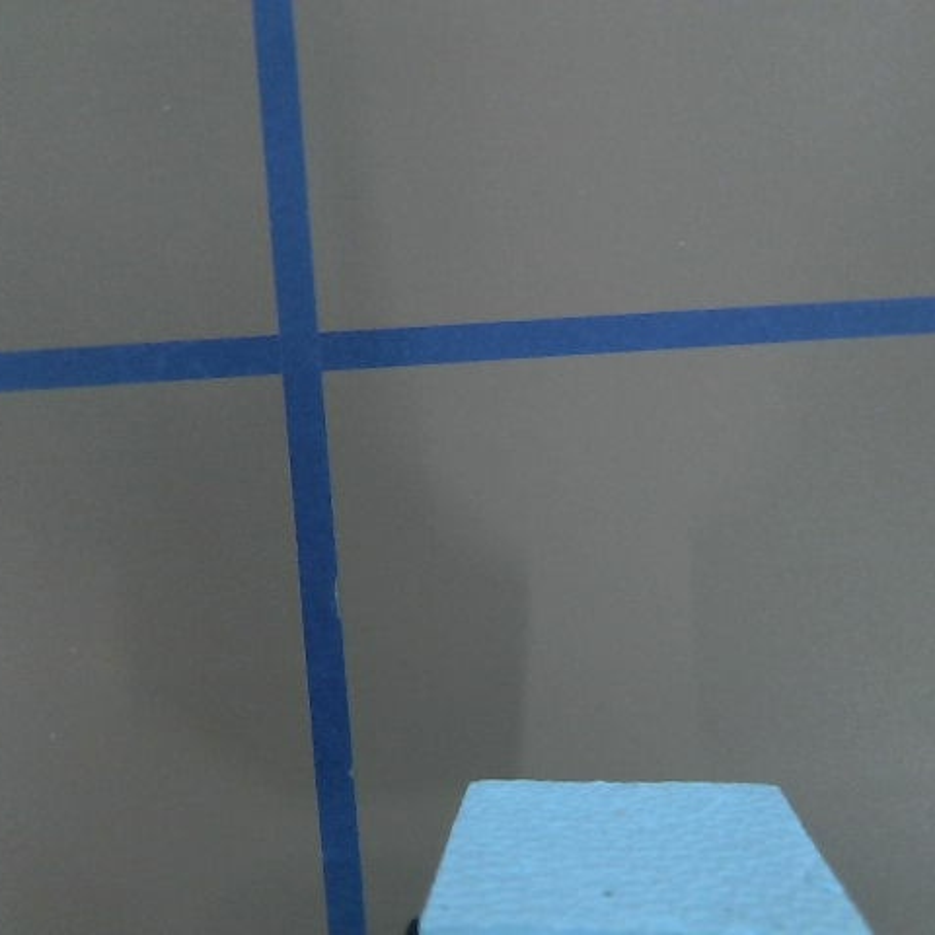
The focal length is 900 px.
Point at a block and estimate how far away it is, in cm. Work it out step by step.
Position in the image: (548, 858)
Edge pixels: (443, 858), (821, 858)
Size in the image = 821 - 443 = 378 px
Actual size: about 5.8 cm
Distance = focal length * actual size / size in the image = 900 * 5.8 / 378 = 13.8 cm
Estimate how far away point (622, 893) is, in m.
0.129
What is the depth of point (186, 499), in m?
0.233
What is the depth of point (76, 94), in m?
0.226
